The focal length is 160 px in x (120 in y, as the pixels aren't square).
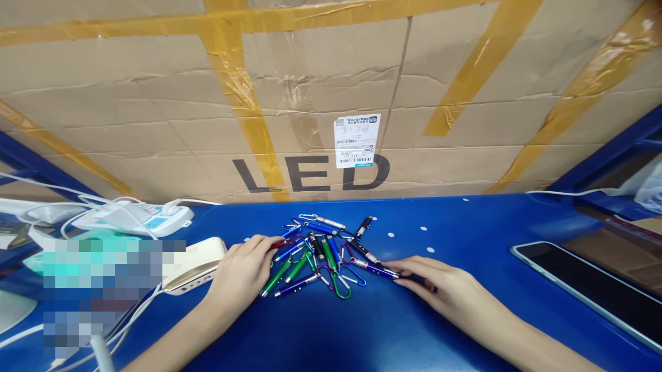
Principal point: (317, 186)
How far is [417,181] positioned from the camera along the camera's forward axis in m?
0.379

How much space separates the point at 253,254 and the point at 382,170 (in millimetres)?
310

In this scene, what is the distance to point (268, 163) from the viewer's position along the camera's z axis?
1.131 ft

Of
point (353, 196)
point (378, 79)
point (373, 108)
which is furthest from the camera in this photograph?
point (353, 196)

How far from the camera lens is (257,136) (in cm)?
29.8

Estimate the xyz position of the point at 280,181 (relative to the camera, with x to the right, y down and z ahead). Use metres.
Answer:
(-0.087, -0.017, 0.382)

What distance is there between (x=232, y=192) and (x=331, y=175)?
25.6 cm

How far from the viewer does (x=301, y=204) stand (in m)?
0.441

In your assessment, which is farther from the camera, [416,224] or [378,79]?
[416,224]

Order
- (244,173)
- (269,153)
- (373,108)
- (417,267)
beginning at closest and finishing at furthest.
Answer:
1. (417,267)
2. (373,108)
3. (269,153)
4. (244,173)

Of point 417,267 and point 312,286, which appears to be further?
point 312,286

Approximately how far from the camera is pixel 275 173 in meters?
0.365

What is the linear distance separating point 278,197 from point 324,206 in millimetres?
125

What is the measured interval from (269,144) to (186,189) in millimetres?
280

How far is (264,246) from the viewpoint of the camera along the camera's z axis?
23.4 centimetres

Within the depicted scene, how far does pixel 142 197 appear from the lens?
0.424m

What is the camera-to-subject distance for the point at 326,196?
41.5cm

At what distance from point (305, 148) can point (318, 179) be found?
4.03 inches

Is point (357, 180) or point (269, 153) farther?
point (357, 180)

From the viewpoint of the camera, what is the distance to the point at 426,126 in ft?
0.900

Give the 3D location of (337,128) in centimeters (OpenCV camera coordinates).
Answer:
(3.4, -13.3, 28.1)

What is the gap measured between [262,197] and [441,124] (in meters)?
0.422

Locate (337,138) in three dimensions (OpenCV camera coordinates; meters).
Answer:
(0.036, -0.117, 0.297)
